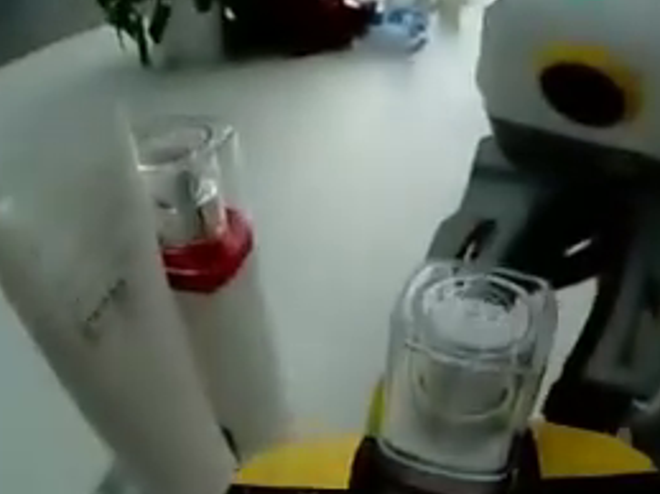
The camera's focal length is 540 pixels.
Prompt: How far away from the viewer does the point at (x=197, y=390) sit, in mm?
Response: It's about 184 mm away.

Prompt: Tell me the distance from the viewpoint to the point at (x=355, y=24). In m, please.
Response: It's about 0.913 m away.

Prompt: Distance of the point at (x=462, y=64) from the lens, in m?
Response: The point at (x=462, y=64) sits about 0.811 m away.

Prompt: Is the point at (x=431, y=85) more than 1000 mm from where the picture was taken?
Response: Nope

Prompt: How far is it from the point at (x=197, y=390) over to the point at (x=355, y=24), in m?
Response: 0.861 m or so.

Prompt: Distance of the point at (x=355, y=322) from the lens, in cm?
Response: It's about 33.8 cm away.

